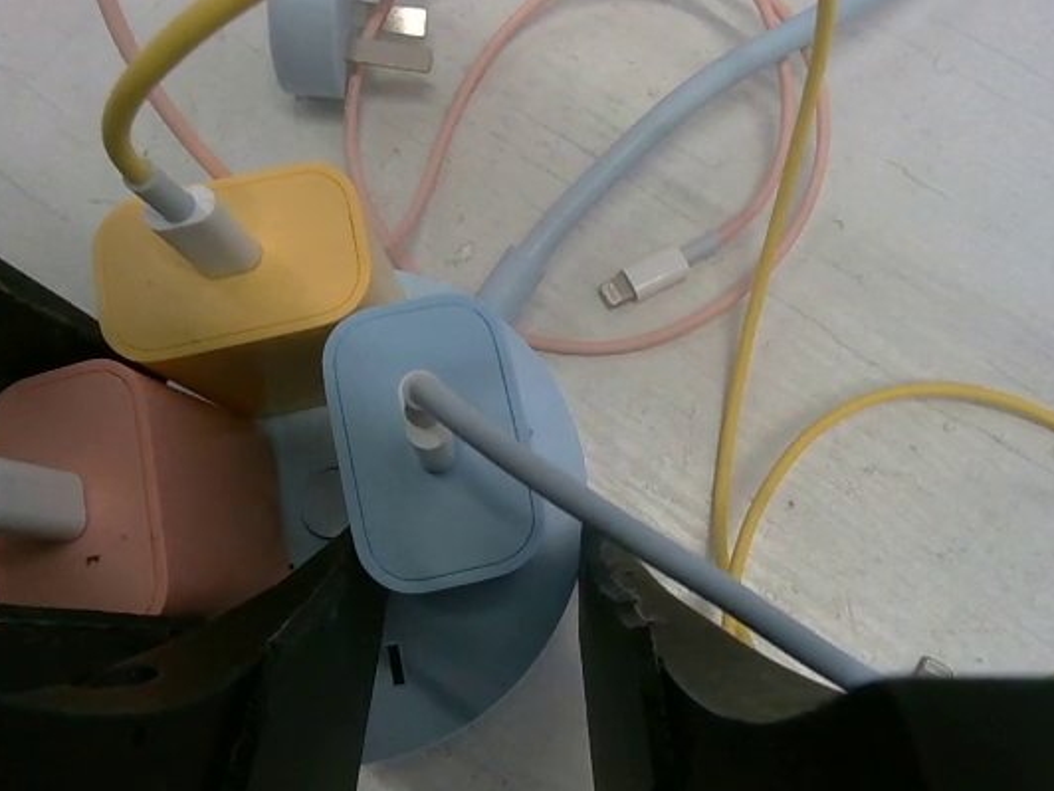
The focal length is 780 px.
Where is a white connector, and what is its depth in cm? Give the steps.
Position in the image: (644, 278)
Edges: (601, 298), (686, 259)
Size in pixels = √((686 - 601)² + (298 - 259)²) = 94 px
Real size ≈ 2.1 cm
Depth = focal length · real size / size in pixels = 780 · 2.1 / 94 = 17.4 cm
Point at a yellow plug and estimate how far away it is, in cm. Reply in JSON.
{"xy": [240, 338], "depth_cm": 11.2}
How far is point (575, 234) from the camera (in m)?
0.180
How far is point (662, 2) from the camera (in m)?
0.187
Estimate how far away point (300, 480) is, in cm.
15.1
